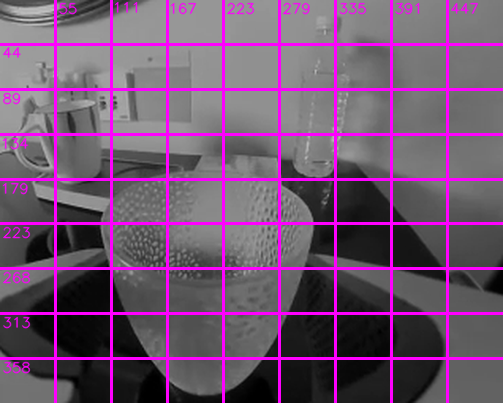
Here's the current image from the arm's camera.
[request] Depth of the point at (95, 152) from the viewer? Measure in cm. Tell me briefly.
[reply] About 24.7 cm from the camera.
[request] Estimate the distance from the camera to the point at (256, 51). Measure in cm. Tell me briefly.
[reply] Somewhere near 31.3 cm.
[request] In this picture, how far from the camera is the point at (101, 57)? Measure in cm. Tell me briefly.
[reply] Roughly 30.3 cm.
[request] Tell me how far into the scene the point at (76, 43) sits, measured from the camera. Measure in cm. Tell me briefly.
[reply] The point at (76, 43) sits about 28.4 cm away.
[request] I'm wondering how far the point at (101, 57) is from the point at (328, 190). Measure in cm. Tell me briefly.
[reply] approx 42.1 cm
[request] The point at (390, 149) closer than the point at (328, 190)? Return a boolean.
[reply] False
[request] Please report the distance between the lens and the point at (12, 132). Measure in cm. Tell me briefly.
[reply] 36.8 cm from the camera.
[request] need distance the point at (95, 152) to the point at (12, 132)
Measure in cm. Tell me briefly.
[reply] Roughly 38.6 cm in a straight line.
